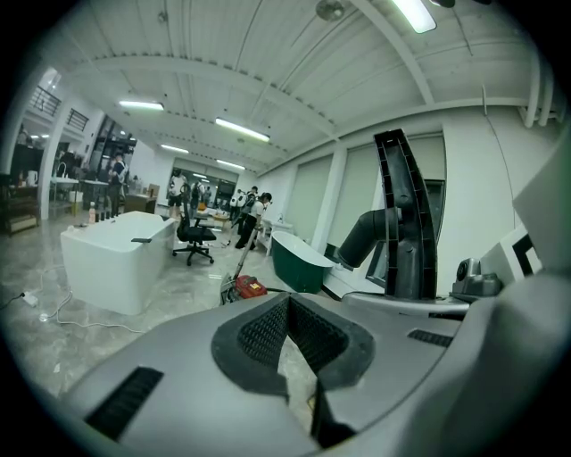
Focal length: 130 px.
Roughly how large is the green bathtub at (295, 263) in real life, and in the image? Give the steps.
True size ≈ 94.1 cm
Endpoints: (272, 246), (322, 282)
Size in pixels = √((322 - 272)² + (282 - 246)²) = 62 px
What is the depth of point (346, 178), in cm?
224.1
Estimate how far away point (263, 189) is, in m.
5.313
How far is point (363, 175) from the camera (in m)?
1.941
